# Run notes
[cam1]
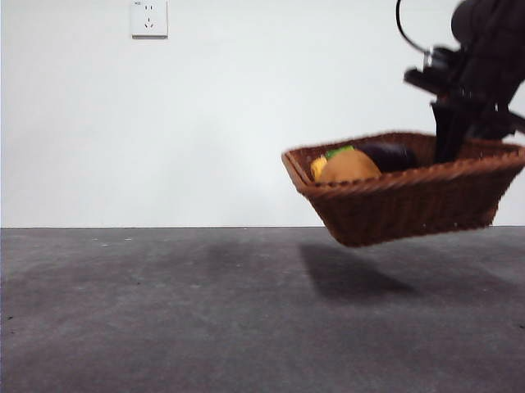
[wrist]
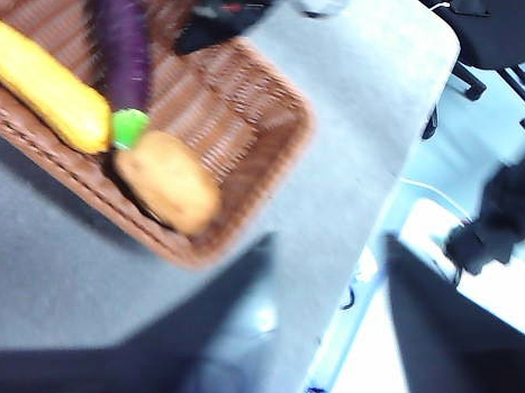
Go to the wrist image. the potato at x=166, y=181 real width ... 7 cm
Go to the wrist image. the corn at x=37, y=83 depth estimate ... 43 cm
